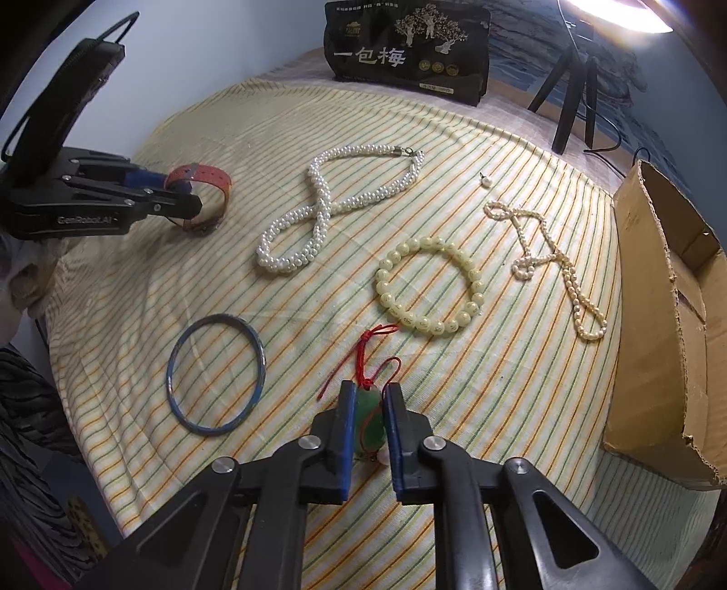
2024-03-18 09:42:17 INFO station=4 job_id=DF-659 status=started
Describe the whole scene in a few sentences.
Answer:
A table covered with a striped cloth holds pearl-like strands, a beaded bracelet, a bangle and a green piece on a red cord, which sits between the jaws of the nearer gripper. Another gripper on the left is at a reddish band. An open cardboard box stands on the right, with a black packet and a lamp on a small tripod at the back.
Which one is deeper in the image, the surface at (202, 396) or the surface at (292, 175)? Tell me briefly.
Answer:
The surface at (292, 175) is further.
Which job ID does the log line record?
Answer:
The job ID in the log line is DF-659.
Between the green pendant at (370, 419) and the point at (486, 181), how much farther out is the latter? (Unit: centimeters) Tell me briefly.
Answer:
About 7.7 centimetres.
Depth difference? the surface at (166, 233) vs. the surface at (456, 387). (Unit: centimeters) Tell me briefly.
Answer:
About 6.1 centimetres.
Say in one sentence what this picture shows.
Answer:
Two grippers are working over a striped cloth with several pieces of jewellery laid out on it.
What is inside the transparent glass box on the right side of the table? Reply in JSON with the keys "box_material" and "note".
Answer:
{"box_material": "cardboard", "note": "The box on the right is brown cardboard, not transparent glass, and no contents can be made out in it."}
